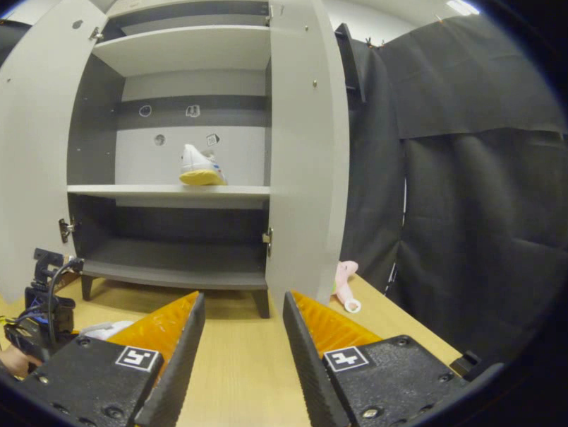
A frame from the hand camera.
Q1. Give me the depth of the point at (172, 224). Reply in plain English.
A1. The distance from the camera to the point at (172, 224) comes out to 0.622 meters.

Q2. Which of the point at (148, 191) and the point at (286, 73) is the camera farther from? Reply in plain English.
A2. Of the two, the point at (148, 191) and the point at (286, 73), the farther is the point at (148, 191).

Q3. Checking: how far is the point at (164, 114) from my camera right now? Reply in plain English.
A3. The point at (164, 114) lies at roughly 0.572 meters from the camera.

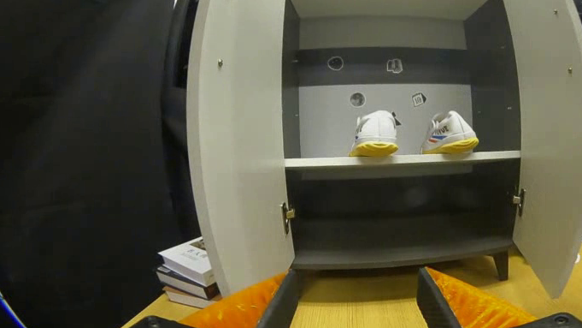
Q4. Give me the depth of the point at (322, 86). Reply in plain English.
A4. The distance from the camera to the point at (322, 86) comes out to 0.685 meters.

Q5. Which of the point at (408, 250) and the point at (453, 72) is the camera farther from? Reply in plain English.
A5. Of the two, the point at (408, 250) and the point at (453, 72), the farther is the point at (453, 72).

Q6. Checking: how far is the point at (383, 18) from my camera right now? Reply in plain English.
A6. The point at (383, 18) lies at roughly 0.608 meters from the camera.

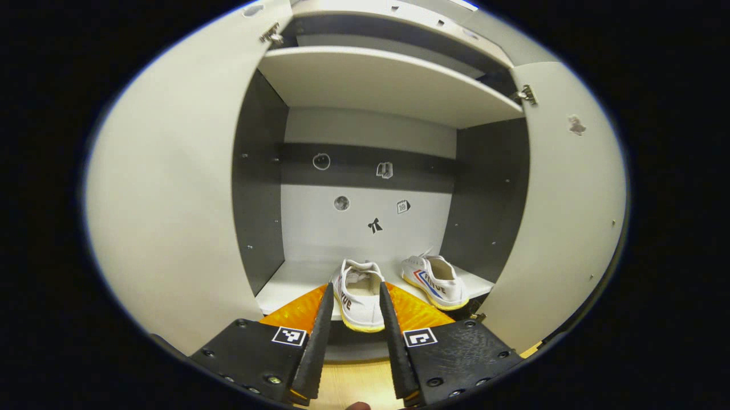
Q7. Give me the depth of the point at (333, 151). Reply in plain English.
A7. The distance from the camera to the point at (333, 151) comes out to 0.407 meters.

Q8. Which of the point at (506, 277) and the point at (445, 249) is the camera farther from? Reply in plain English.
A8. Of the two, the point at (506, 277) and the point at (445, 249), the farther is the point at (445, 249).

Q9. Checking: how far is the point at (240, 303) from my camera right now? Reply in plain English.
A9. The point at (240, 303) lies at roughly 0.166 meters from the camera.

